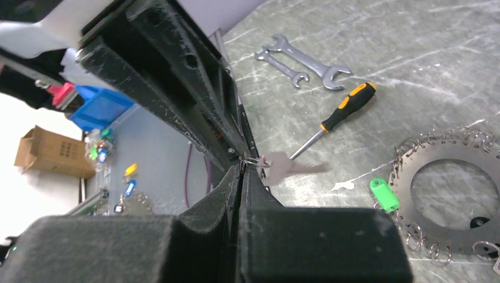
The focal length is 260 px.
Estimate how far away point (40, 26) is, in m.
0.154
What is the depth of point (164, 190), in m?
0.618
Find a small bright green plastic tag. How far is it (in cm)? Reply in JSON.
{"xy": [384, 194], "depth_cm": 34.4}
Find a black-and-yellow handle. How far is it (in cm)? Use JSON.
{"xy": [332, 121], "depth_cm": 41.8}
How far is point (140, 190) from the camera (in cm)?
67.5
